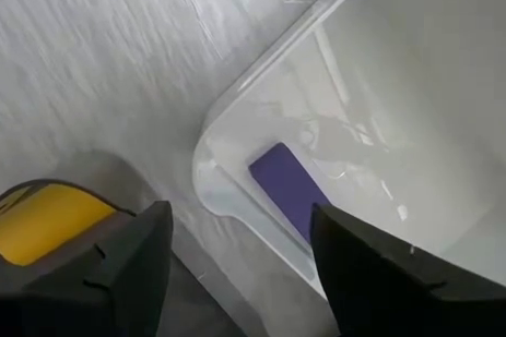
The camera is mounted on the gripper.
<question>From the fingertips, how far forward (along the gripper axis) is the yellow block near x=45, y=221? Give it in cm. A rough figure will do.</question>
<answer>5 centimeters</answer>
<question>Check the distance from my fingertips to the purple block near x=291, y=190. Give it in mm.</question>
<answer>98 millimeters</answer>
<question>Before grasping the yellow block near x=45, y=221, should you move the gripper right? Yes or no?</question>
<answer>no</answer>
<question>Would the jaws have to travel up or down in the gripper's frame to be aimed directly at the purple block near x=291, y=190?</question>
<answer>down</answer>
